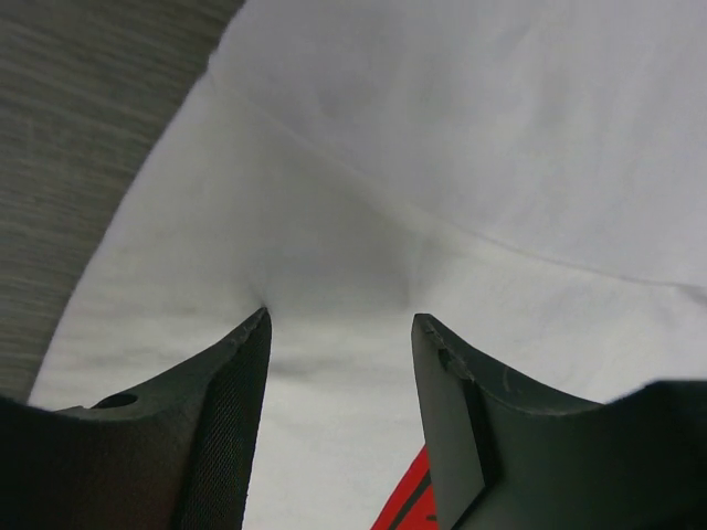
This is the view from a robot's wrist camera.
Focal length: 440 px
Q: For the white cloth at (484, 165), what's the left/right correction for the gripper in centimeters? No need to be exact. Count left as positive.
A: -5
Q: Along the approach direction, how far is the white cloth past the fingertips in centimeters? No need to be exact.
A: 3
